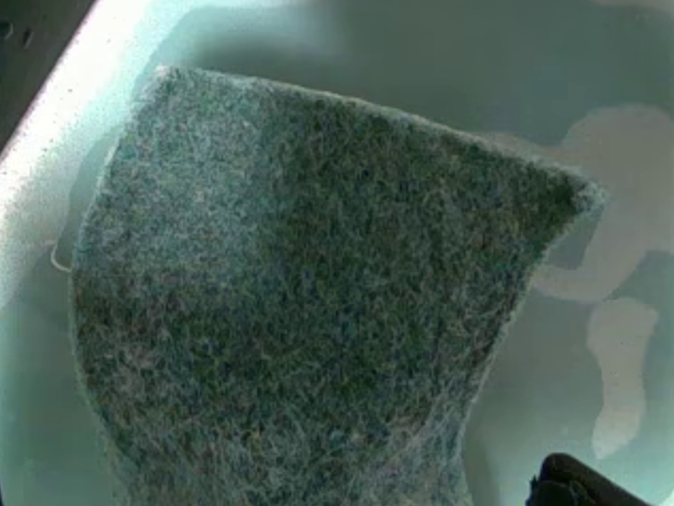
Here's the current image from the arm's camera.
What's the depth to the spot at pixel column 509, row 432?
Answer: 126 millimetres
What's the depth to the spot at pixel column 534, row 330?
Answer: 127 millimetres
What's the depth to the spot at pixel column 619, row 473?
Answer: 130 millimetres
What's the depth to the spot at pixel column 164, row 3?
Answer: 114 millimetres
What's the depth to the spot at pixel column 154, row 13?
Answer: 113 millimetres
